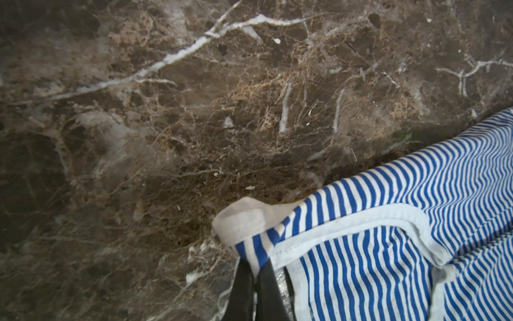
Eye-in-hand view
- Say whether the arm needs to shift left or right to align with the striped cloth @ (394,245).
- I'm going with right.
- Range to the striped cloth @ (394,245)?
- 15.9cm.
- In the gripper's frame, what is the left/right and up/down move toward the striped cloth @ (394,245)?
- It's 12.4cm right and 4.7cm down.
